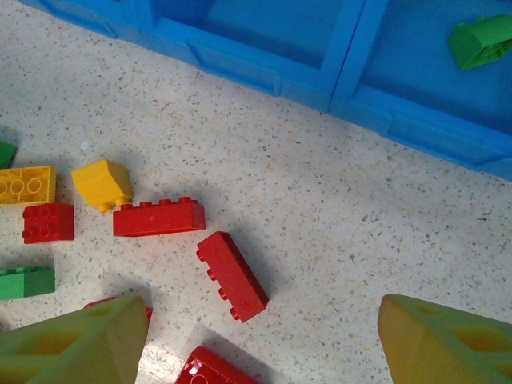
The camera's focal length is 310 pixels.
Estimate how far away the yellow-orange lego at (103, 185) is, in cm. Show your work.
True size ≈ 3.9 cm
Edges: (81, 194), (128, 177)
Size in the image = √((128 - 81)² + (194 - 177)²) = 50 px
Depth = focal length × true size / size in the image = 310 × 3.9 / 50 = 24.2 cm
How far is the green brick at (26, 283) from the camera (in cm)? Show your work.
True size ≈ 2.3 cm
Edges: (25, 267), (28, 296)
Size in the image = √((28 - 25)² + (296 - 267)²) = 29 px
Depth = focal length × true size / size in the image = 310 × 2.3 / 29 = 24.6 cm
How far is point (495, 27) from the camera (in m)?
0.221
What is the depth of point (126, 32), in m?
0.249
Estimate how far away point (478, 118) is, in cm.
24.1
